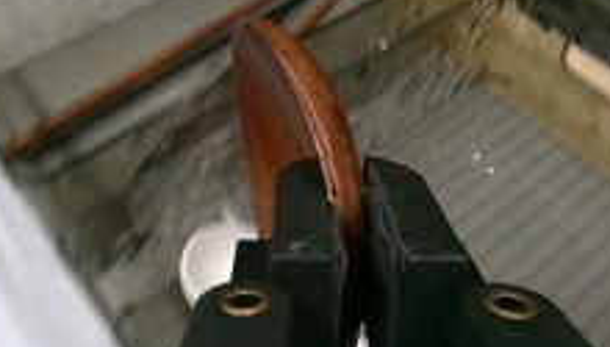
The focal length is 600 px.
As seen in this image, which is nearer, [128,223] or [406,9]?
[128,223]

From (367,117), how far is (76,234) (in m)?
0.144

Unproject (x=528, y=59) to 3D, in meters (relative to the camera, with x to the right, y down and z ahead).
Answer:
(0.122, -0.062, 0.332)

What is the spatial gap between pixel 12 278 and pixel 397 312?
9.86 inches

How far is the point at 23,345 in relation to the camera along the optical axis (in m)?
0.256

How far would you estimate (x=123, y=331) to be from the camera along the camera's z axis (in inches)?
9.61

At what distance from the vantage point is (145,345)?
0.256 metres

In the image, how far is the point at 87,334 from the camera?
259mm

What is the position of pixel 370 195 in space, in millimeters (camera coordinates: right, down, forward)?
(10, 3, 90)

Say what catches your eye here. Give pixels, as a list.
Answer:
- wooden spoon (292,115)

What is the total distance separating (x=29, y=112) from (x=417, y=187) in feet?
0.981

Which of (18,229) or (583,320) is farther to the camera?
(18,229)

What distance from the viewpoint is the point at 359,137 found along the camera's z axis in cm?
30.6

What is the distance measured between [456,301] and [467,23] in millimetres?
251

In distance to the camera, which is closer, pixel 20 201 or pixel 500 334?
pixel 500 334

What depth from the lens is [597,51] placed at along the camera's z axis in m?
0.300

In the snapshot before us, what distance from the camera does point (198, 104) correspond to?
0.241 meters

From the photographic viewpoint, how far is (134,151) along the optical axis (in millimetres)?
235
